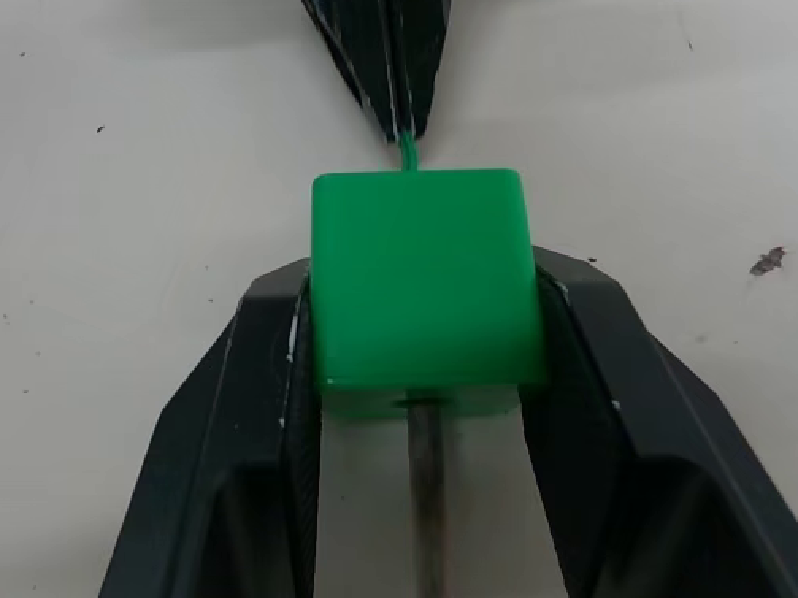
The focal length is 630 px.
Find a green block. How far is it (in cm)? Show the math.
Location: (424, 300)
Endpoints: (311, 296), (534, 288)
Span in the image = sqrt((534 - 311)^2 + (296 - 288)^2) = 223 px
Physical span ≈ 2.7 cm
Distance from the camera = focal length * physical span / span in the image = 630 * 2.7 / 223 = 7.6 cm
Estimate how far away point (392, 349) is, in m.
0.073
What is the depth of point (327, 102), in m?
0.121
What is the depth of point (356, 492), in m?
0.089
